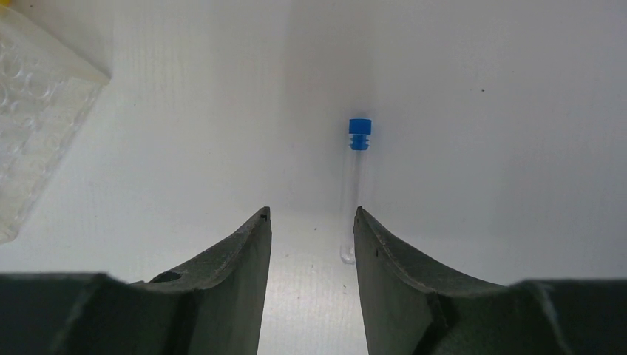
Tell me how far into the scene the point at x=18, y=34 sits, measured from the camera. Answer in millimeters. roughly 203 millimeters
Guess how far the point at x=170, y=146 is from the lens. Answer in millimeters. roughly 199 millimeters
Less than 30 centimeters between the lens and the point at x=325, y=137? yep
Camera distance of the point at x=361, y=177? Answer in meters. roughly 0.188 meters
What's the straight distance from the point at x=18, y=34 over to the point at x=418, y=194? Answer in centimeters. roughly 27.1 centimeters
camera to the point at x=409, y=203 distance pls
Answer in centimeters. roughly 18.6 centimeters
